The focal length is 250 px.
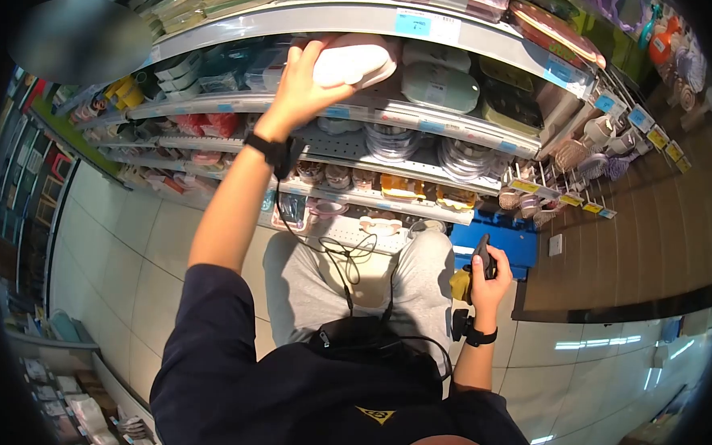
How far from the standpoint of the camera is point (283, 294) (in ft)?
1.843

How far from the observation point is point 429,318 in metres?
0.486

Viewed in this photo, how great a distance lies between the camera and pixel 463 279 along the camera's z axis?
42.4 cm

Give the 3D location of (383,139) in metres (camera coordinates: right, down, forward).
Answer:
(0.066, -0.198, 0.569)

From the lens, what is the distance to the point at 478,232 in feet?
3.470

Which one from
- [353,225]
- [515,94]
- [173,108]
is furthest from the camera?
[353,225]

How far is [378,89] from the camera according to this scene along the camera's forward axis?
16.36 inches

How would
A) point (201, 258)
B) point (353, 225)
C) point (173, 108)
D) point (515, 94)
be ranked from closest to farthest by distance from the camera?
point (201, 258) → point (515, 94) → point (173, 108) → point (353, 225)

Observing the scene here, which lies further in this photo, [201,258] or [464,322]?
[464,322]

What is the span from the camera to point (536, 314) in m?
0.898

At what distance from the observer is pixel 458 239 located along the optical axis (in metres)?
1.061

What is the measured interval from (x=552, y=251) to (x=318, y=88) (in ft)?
3.725

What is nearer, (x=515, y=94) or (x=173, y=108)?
(x=515, y=94)

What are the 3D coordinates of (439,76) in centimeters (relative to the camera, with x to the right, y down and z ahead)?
(14.5, -25.3, 35.7)

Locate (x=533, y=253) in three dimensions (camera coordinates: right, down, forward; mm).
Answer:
(896, 166, 1010)

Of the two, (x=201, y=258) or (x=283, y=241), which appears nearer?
(x=201, y=258)

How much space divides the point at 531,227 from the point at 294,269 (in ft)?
3.695

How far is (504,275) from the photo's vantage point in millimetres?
371

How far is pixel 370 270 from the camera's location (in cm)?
168.4

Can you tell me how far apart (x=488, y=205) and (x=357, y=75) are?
976 mm

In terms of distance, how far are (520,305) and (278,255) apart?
1172 millimetres

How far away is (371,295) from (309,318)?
669 mm

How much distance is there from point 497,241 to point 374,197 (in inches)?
27.57
